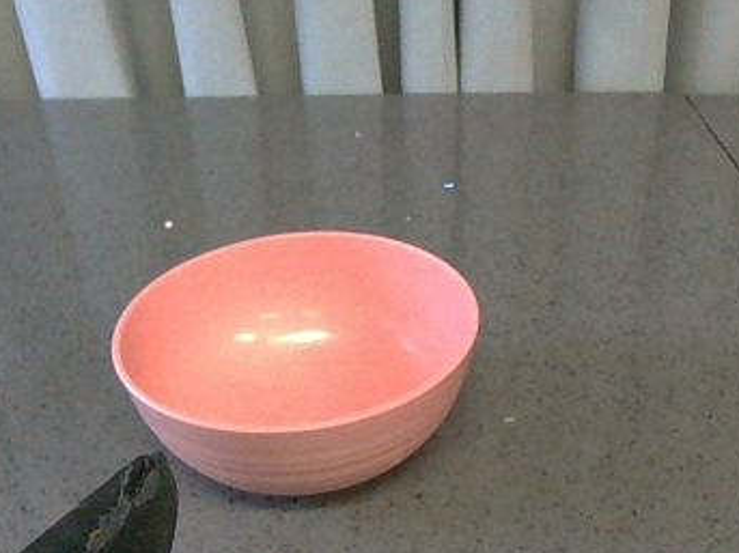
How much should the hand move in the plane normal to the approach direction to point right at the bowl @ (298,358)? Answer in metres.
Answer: left 0.07 m, then down 0.16 m
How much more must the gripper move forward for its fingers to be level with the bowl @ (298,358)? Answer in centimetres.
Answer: 24 cm
